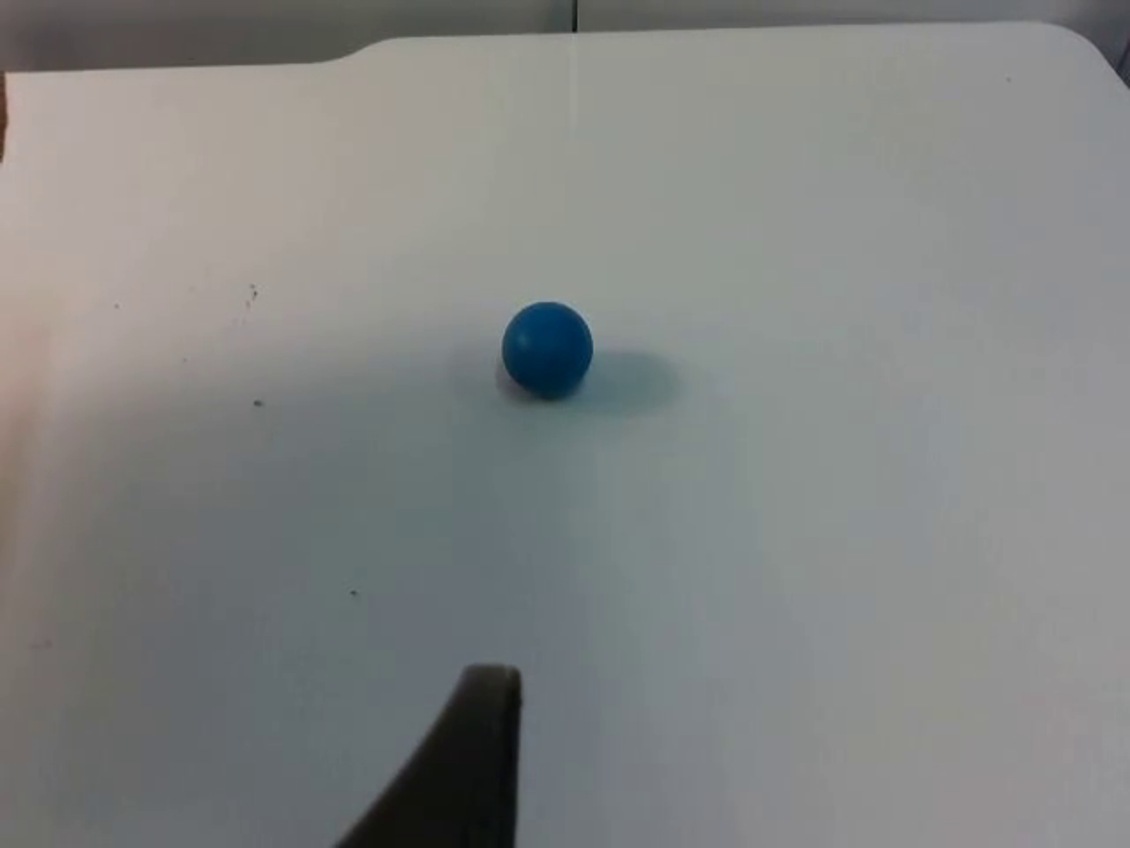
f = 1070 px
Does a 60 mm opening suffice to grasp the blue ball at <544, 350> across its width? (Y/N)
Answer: Y
